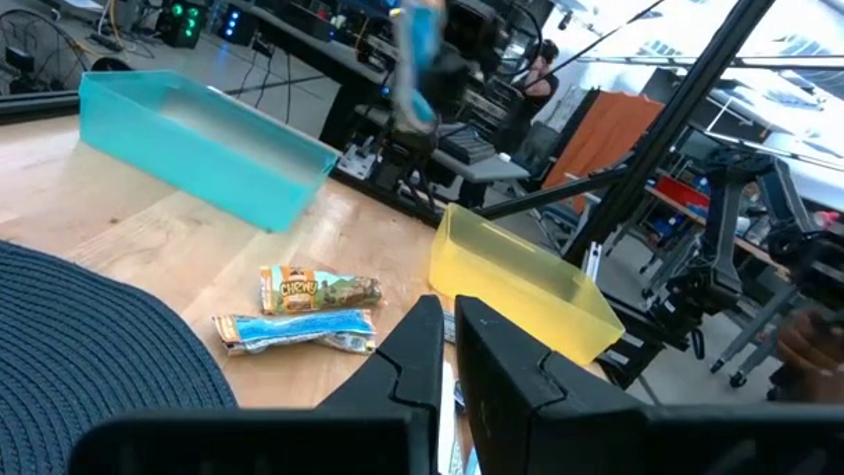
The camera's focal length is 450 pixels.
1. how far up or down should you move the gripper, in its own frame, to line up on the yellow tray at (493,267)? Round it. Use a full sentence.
In the gripper's frame, the vertical correction needed to align with the yellow tray at (493,267) is 17 centimeters down.
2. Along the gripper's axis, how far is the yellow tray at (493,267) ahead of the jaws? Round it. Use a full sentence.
The fingertips would come level with the yellow tray at (493,267) after a forward move of 39 centimeters.
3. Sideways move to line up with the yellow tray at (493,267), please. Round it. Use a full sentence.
Laterally, the yellow tray at (493,267) lies away from the gripper tips by 10 centimeters right.
